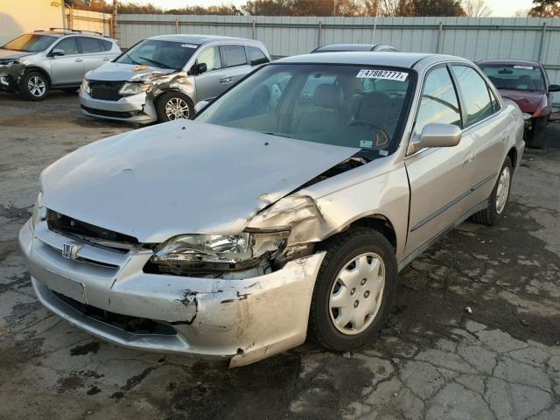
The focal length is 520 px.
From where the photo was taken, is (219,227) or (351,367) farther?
(351,367)

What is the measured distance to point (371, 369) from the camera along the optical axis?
2.80 meters

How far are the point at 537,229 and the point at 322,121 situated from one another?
9.52 ft

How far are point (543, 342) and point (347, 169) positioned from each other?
63.5 inches

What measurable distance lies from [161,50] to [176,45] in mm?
309

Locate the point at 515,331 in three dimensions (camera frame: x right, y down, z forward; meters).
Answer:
(1.50, 0.77, 3.27)

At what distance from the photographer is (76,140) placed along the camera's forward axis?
8.73 m

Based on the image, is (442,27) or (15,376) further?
(442,27)

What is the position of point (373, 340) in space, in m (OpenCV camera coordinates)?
(0.55, 0.77, 3.04)

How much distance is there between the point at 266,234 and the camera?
2.43 meters

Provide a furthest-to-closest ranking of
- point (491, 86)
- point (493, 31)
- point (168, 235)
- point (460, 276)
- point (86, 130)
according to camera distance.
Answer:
point (493, 31), point (86, 130), point (491, 86), point (460, 276), point (168, 235)

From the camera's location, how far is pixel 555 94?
16.3 m

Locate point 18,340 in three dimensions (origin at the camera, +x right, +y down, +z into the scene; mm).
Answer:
(-1497, 750, 2953)

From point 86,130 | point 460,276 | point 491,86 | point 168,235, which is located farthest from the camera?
point 86,130

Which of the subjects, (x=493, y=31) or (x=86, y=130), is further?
(x=493, y=31)

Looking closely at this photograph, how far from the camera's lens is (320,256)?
2.55m

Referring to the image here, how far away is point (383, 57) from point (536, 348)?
7.32 ft

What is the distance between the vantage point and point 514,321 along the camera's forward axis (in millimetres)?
3395

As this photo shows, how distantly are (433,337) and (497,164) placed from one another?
223 cm

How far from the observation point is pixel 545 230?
16.8 ft

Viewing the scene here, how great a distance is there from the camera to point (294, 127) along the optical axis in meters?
3.60

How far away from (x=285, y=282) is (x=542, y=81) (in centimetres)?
954

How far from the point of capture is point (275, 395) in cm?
256
